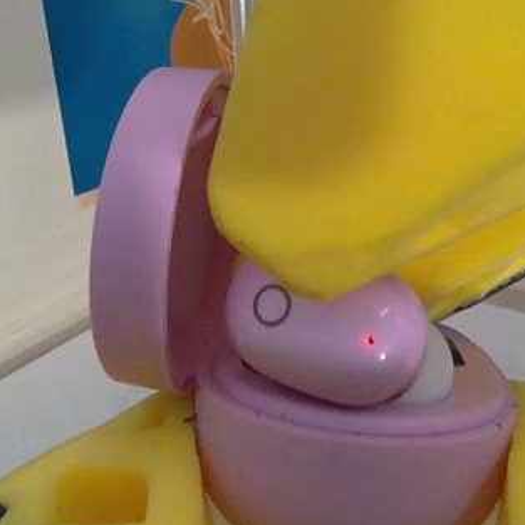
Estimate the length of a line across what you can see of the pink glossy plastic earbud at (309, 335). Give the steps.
Physical size ≈ 2.0 cm
Opposite edges: (229, 327), (426, 347)
Size in pixels = √((426 − 229)² + (347 − 327)²) = 198 px
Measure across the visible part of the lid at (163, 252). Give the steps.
Physical size ≈ 3.5 cm
Opposite edges: (153, 387), (177, 68)
Size in pixels = √((177 − 153)² + (387 − 68)²) = 320 px
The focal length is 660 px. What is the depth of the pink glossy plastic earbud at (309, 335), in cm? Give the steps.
Depth = focal length × physical size ÷ size in pixels = 660 × 2.0 ÷ 198 = 6.7 cm
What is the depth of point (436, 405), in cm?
6.8
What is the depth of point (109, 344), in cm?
6.7
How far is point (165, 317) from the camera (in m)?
0.07
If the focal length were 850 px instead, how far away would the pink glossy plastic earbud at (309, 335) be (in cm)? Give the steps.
Depth = focal length × physical size ÷ size in pixels = 850 × 2.0 ÷ 198 = 8.6 cm
